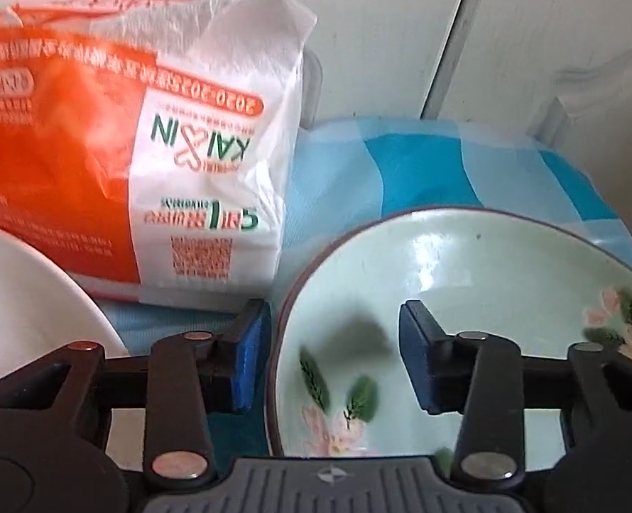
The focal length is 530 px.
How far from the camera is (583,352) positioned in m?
0.089

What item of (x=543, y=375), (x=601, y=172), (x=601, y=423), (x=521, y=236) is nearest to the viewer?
(x=601, y=423)

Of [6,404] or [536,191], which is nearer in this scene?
[6,404]

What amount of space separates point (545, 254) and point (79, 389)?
0.586 ft

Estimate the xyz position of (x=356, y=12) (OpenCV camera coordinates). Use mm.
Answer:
(17, -105, 209)

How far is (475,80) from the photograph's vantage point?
24.9cm

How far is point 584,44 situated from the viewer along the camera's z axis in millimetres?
239

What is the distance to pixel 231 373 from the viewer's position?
0.329ft

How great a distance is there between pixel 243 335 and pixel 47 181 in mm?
74

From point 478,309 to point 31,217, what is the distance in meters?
0.158

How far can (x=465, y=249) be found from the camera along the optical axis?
196mm

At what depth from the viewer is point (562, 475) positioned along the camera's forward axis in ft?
0.189

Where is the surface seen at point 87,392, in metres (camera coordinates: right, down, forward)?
(-0.037, 0.023, 0.079)

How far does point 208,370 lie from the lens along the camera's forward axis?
0.099m

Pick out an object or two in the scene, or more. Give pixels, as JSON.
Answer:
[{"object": "green floral bowl", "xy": [516, 303]}]

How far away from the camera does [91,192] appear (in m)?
0.134

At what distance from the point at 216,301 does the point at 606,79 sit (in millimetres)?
250

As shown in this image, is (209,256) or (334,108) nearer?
(209,256)
